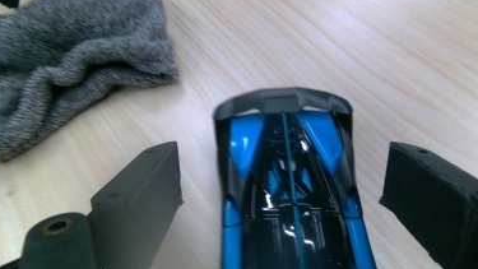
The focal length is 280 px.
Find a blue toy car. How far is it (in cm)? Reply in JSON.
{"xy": [288, 198], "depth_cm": 11.7}
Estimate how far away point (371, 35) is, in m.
0.207
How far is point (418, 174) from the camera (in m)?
0.081
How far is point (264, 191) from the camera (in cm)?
11.9
